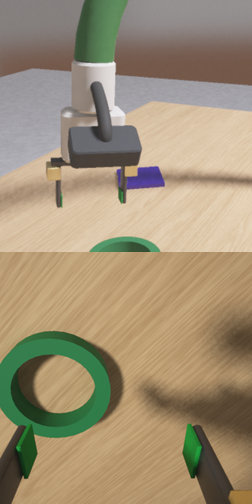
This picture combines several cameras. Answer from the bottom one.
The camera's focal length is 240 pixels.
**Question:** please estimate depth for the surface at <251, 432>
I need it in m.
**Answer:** 0.301 meters

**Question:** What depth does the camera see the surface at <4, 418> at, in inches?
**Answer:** 9.7 inches

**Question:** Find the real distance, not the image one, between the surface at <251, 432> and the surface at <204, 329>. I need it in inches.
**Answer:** 6.1 inches

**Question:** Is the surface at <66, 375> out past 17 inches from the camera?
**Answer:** No

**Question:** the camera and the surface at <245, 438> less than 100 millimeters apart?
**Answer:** No

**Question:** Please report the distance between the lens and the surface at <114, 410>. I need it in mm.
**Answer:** 259 millimeters

